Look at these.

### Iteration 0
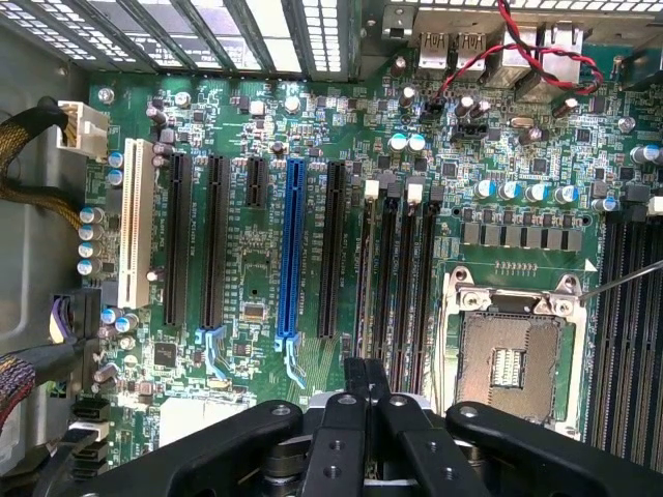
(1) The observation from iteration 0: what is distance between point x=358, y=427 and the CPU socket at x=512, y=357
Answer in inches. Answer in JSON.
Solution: {"value_in": 5.8}
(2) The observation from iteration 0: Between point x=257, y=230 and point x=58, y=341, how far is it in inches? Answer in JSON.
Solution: {"value_in": 4.1}

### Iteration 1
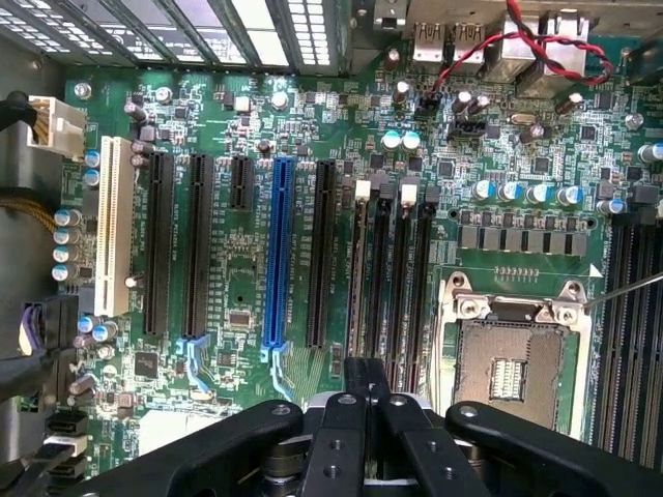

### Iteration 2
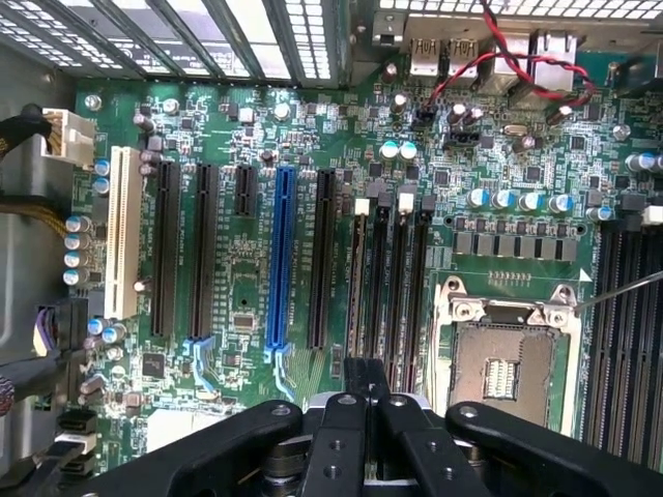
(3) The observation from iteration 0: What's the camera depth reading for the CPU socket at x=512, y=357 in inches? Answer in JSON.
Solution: {"value_in": 8.3}
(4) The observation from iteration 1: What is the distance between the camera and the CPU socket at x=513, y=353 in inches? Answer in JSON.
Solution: {"value_in": 7.8}
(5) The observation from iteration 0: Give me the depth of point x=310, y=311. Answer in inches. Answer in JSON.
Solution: {"value_in": 8.6}
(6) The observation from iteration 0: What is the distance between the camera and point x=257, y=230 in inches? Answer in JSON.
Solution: {"value_in": 8.5}
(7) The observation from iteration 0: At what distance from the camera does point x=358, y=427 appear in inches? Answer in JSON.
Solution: {"value_in": 3.7}
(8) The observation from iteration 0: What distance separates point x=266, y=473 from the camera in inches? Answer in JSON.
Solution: {"value_in": 3.8}
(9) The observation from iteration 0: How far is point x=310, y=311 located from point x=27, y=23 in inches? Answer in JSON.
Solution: {"value_in": 7.0}
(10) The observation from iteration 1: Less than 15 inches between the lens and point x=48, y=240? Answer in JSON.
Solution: {"value": true}
